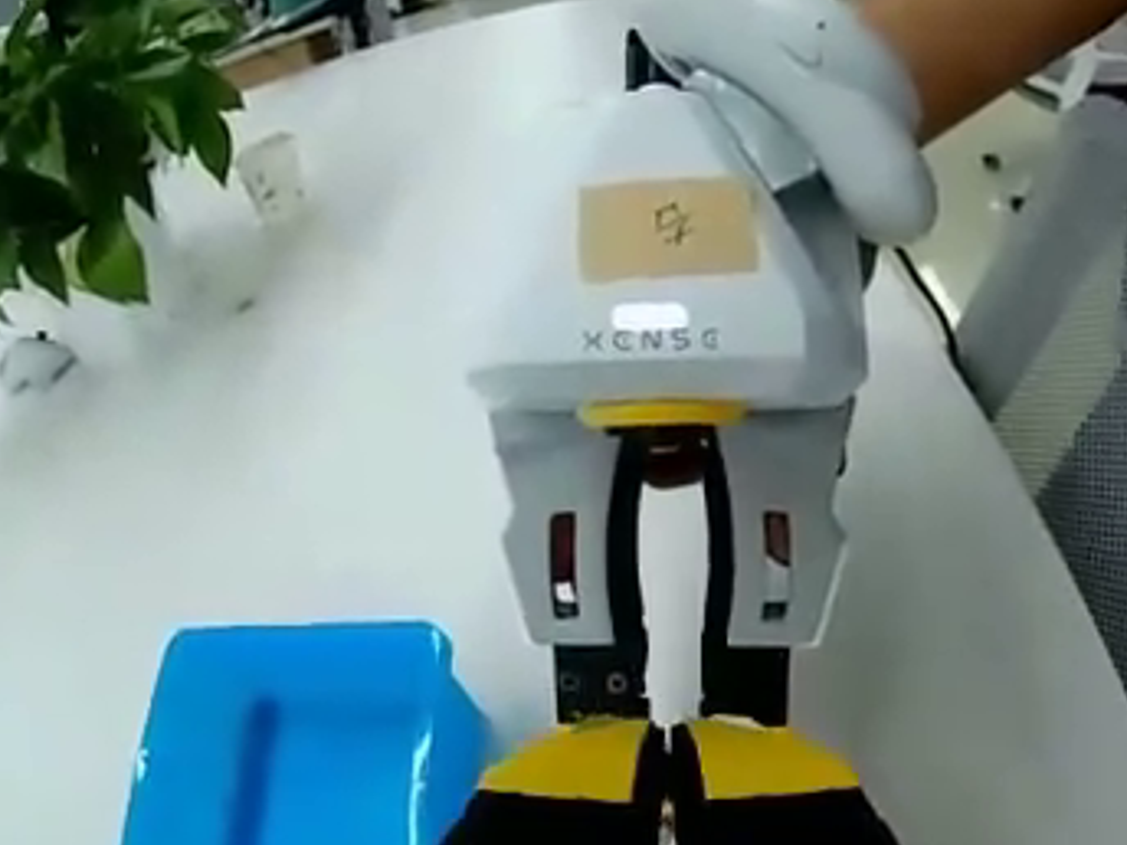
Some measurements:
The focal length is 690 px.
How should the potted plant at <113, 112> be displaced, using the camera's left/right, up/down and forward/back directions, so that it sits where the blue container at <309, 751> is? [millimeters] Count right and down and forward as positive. +258, +349, -126
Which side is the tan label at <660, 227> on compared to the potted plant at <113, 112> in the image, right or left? right
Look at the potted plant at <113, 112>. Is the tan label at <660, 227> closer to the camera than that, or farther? closer
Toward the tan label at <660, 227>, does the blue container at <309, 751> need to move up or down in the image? up
